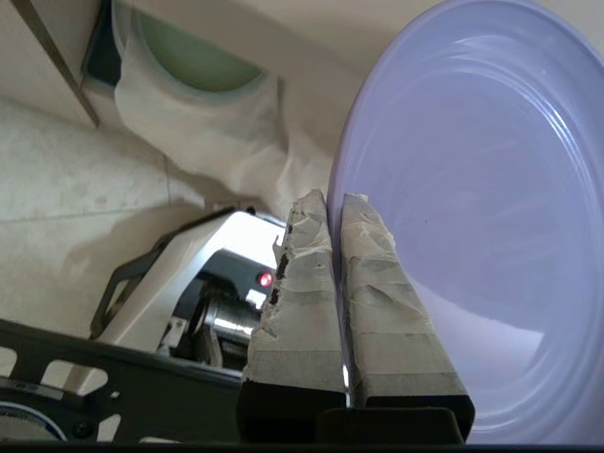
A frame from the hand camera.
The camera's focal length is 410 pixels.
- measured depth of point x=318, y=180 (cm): 71.7
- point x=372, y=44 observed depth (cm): 21.3
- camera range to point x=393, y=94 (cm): 16.0
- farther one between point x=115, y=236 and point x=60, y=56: point x=115, y=236
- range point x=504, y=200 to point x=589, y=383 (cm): 9.7
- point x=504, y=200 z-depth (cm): 19.4
